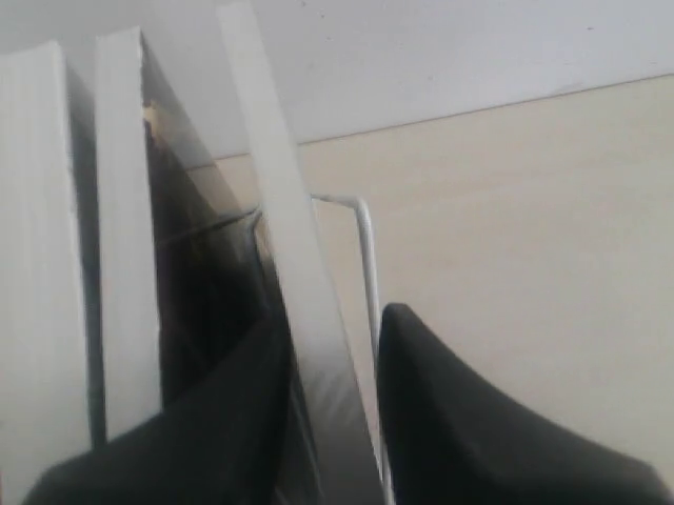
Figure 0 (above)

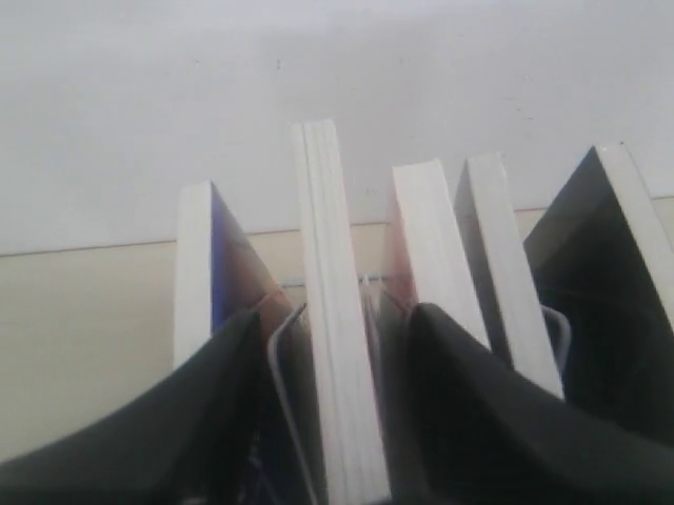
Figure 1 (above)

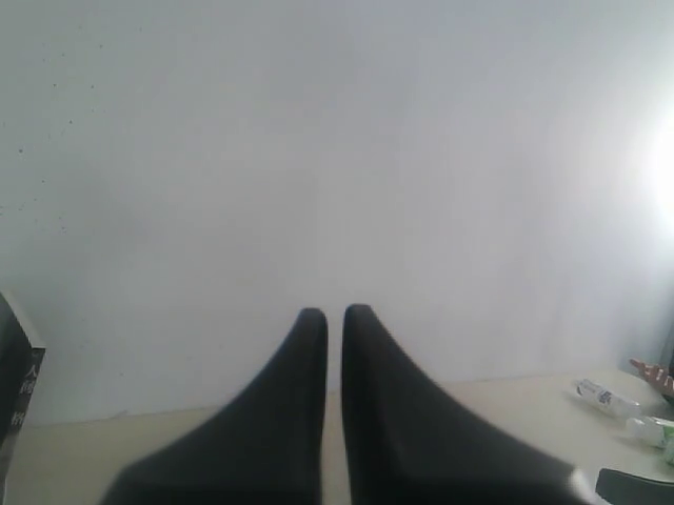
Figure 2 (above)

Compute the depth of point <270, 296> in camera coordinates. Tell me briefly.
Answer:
Point <270, 296> is at a depth of 83.4 centimetres.
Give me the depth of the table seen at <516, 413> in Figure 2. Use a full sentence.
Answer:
The estimated depth of the table seen at <516, 413> in Figure 2 from the camera is 117.5 centimetres.
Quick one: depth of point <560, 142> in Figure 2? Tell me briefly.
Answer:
The depth of point <560, 142> in Figure 2 is 111.9 centimetres.
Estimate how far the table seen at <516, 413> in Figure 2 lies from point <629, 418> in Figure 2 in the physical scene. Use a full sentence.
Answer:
From point <629, 418> in Figure 2 to the table seen at <516, 413> in Figure 2 it is 32.3 centimetres.
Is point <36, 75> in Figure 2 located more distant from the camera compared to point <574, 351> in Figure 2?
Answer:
No
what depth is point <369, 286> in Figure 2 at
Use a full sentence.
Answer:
In camera coordinates, point <369, 286> in Figure 2 has a depth of 95.0 centimetres.
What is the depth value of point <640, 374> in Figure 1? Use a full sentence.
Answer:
From the lens, point <640, 374> in Figure 1 is about 15.9 centimetres away.
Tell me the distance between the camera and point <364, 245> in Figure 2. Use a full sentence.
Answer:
Point <364, 245> in Figure 2 has a depth from the camera of 90.9 centimetres.
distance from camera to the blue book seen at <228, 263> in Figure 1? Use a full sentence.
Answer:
The blue book seen at <228, 263> in Figure 1 lies at roughly 18.5 centimetres from the camera.
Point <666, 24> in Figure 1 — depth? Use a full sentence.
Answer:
The image puts point <666, 24> in Figure 1 at a depth of 24.5 centimetres.
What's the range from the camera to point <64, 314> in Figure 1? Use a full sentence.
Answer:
Along the camera's viewing axis, point <64, 314> in Figure 1 is 40.4 centimetres out.
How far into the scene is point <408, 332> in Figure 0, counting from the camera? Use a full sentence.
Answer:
Seen from the camera, point <408, 332> in Figure 0 lies at a depth of 10.0 centimetres.
